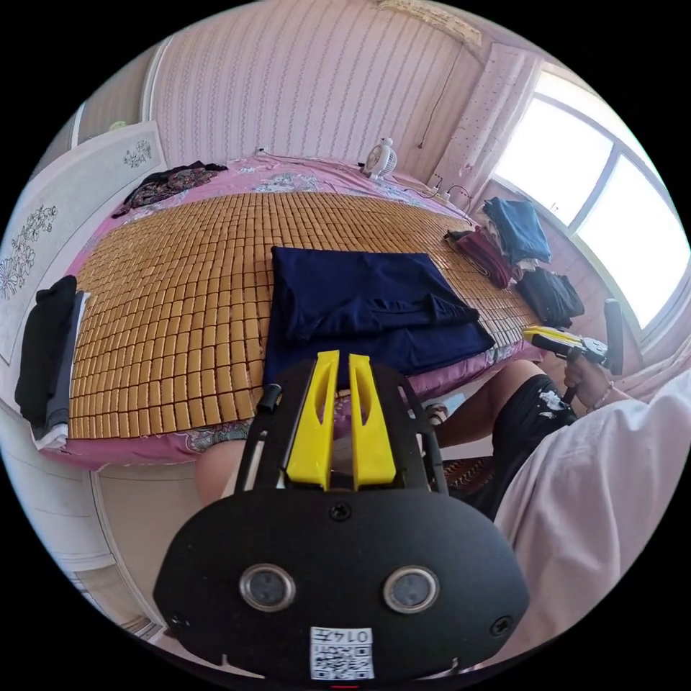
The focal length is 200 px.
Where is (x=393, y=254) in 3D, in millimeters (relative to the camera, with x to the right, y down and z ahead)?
(131, -277, 530)

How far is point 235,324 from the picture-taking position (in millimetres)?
328

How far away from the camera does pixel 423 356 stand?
376mm

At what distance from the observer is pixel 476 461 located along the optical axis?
0.398m

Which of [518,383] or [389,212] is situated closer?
[518,383]

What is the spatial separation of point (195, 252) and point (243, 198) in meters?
0.414

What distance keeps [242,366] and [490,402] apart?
58.8 cm

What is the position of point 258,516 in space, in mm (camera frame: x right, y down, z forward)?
(-25, 46, 42)

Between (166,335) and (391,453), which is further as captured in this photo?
(166,335)

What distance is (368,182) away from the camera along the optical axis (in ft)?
3.346

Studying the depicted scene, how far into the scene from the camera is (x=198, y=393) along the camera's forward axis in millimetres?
258

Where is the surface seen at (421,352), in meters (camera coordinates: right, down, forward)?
(0.144, 0.000, 0.381)

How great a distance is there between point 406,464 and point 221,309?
396mm

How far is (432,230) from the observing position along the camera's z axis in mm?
780

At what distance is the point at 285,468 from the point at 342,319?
0.308m

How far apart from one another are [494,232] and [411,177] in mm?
1575

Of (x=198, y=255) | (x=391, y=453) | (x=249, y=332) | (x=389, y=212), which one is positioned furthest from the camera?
(x=389, y=212)

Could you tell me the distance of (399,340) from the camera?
1.235 feet

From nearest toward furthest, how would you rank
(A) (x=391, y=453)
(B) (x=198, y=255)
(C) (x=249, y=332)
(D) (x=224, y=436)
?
(A) (x=391, y=453), (D) (x=224, y=436), (C) (x=249, y=332), (B) (x=198, y=255)

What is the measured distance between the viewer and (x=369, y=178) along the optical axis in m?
1.083

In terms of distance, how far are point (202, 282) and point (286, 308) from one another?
0.219 meters

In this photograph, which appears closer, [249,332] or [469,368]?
[249,332]

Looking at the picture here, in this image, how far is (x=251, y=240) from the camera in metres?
0.466
